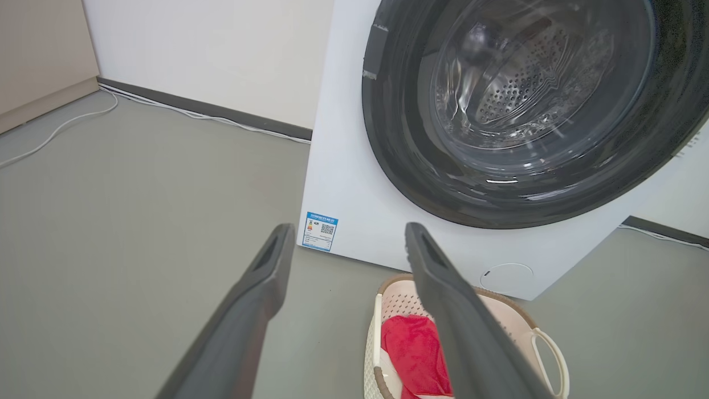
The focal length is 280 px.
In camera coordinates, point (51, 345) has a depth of 0.442 metres.
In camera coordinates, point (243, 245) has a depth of 0.705 metres.
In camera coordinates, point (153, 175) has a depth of 0.836 metres.
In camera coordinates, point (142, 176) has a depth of 0.817 metres.
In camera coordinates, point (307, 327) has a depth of 0.571 metres.
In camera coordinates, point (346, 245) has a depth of 0.682 metres.
